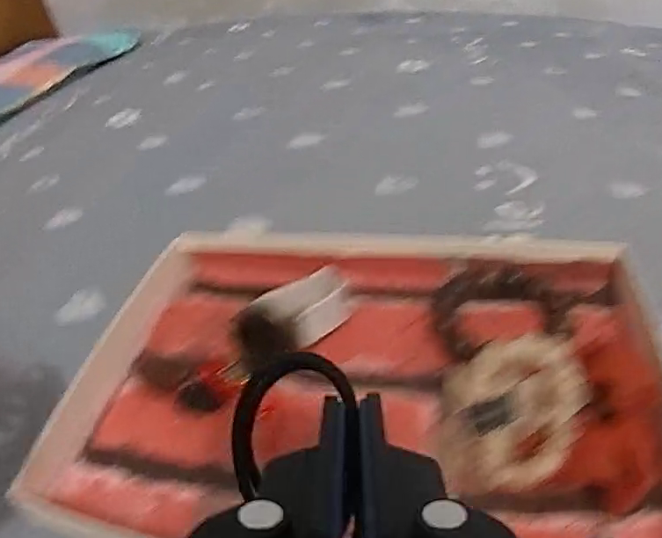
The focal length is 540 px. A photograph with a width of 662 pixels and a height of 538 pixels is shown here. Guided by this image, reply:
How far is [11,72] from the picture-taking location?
971 mm

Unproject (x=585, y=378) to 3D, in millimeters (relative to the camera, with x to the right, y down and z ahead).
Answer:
(122, 53, 236)

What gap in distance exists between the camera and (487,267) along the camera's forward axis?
360 millimetres

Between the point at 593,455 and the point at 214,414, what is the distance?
0.205 meters

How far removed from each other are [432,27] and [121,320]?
0.964m

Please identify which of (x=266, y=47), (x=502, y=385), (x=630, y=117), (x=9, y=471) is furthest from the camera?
(x=266, y=47)

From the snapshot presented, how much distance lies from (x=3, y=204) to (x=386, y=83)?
55.6 centimetres

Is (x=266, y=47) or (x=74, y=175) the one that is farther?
(x=266, y=47)

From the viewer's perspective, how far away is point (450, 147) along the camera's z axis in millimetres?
570

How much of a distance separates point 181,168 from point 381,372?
1.264ft

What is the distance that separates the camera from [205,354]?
343 millimetres

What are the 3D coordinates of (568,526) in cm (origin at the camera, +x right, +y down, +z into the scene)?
(11.1, 12.2, 21.8)

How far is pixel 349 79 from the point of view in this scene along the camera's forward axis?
2.623 ft

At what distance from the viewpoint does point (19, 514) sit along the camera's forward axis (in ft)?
0.809

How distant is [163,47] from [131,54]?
0.261 feet

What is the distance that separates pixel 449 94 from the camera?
70.4 centimetres

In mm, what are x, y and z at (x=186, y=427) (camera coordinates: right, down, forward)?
(-83, 91, 294)

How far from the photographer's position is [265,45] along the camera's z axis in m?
1.039

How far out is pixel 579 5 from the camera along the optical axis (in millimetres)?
1123

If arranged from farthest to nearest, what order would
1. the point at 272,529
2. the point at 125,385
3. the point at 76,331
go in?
the point at 76,331 → the point at 125,385 → the point at 272,529

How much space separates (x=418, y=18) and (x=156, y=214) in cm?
89.5

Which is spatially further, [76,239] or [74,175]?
[74,175]
